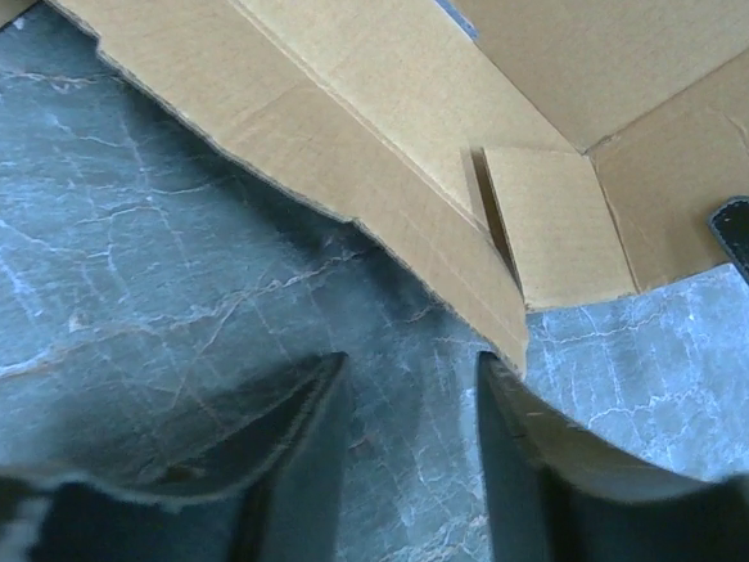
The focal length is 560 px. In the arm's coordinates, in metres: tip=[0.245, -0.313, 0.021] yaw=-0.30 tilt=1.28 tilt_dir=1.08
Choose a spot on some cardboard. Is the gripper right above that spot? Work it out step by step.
Cardboard: pixel (721, 93)
Going straight down, the gripper lands at: (384, 376)
Error right in the image ~ 0.077 m
Error up in the image ~ 0.083 m
Image right, in the arm's axes = (cos(yaw), sin(yaw)) = (cos(-0.30), sin(-0.30)) = (0.955, -0.296)
Image up, in the arm's axes = (-sin(yaw), cos(yaw)) = (0.296, 0.955)
Move = error right * image right + error up * image up = 0.077 * (0.955, -0.296) + 0.083 * (0.296, 0.955) = (0.098, 0.056) m
Goal = tip + move = (0.245, -0.313) + (0.098, 0.056) = (0.343, -0.257) m
Distance to move = sqrt(0.098**2 + 0.056**2) = 0.113 m
Lined up (within 0.02 m)? 0.113 >= 0.02, so no
